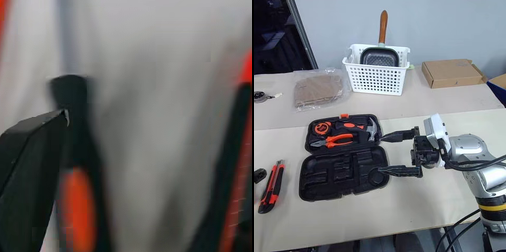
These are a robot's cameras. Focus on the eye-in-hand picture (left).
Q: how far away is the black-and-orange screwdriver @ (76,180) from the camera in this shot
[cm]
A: 12.2 cm.
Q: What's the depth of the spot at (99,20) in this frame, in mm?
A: 142 mm.
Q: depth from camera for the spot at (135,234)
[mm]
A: 125 mm.
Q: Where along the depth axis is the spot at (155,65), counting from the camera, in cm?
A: 13.7 cm.
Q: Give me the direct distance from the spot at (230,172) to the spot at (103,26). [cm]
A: 7.8 cm.
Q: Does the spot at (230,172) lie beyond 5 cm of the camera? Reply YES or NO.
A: YES.
